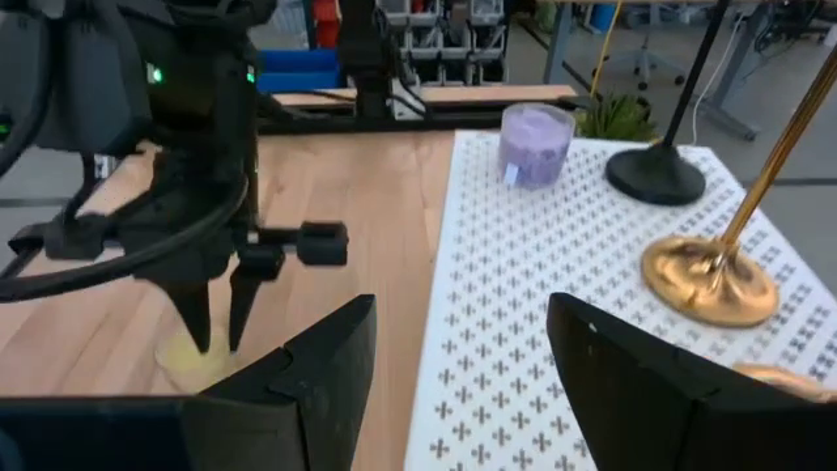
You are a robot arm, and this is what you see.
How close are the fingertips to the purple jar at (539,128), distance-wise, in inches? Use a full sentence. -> The purple jar at (539,128) sits 8.7 in from the gripper's fingertips.
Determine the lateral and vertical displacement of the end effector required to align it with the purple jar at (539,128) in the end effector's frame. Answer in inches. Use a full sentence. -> The in-plane displacement from the gripper axis to the purple jar at (539,128) amounts to 2.8 in to the right and 0.9 in up.
